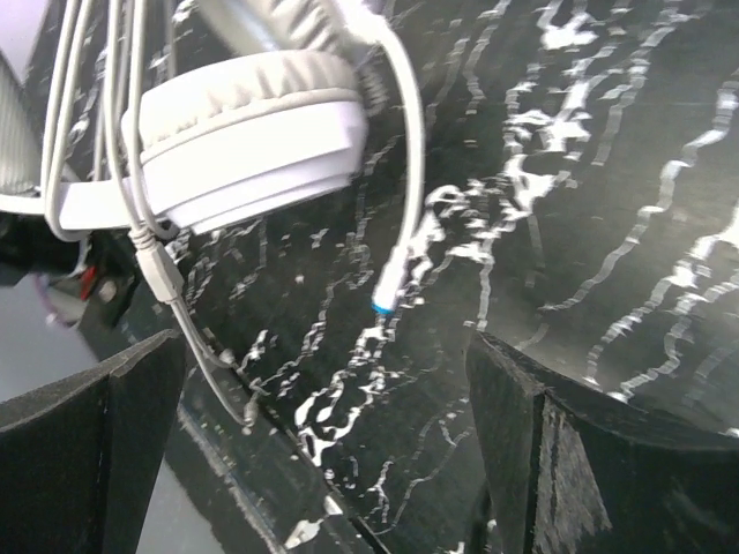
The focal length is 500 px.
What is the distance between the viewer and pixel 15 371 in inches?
23.86

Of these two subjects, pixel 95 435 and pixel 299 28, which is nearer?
pixel 95 435

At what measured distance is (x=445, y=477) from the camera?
12.20 inches

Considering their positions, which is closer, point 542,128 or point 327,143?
point 327,143

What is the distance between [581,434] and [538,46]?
0.27 m

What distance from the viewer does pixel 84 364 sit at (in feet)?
1.71

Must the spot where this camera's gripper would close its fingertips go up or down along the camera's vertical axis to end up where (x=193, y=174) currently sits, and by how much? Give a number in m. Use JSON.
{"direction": "up", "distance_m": 0.056}

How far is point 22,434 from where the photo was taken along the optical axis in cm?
7.1

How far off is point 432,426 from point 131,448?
234mm

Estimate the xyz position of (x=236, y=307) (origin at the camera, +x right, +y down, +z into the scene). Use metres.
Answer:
(-0.110, 0.025, 0.407)

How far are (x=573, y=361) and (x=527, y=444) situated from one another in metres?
0.19

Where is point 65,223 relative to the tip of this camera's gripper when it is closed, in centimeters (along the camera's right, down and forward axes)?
(-11.0, -4.1, 5.0)

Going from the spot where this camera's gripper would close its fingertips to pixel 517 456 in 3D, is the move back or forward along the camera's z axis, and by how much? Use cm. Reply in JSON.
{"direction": "back", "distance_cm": 4.2}

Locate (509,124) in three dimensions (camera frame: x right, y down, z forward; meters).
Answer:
(0.082, -0.089, 0.296)

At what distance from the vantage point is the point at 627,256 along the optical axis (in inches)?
10.33

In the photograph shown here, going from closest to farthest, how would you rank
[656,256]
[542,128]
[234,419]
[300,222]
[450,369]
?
[656,256] < [542,128] < [450,369] < [300,222] < [234,419]

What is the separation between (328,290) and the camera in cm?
35.9

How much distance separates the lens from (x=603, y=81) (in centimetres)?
27.1

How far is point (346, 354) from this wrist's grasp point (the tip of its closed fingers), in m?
0.20

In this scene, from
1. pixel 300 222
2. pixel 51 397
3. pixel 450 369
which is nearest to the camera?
pixel 51 397

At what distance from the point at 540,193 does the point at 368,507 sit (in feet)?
0.76

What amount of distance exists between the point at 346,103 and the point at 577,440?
0.478 ft

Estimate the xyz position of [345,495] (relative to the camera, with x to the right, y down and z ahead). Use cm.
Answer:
(-1.7, 15.3, 34.7)

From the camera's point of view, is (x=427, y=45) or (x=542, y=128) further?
(x=427, y=45)

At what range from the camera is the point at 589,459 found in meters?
0.08

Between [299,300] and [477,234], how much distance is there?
0.467 feet

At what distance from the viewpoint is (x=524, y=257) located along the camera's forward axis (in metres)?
0.29
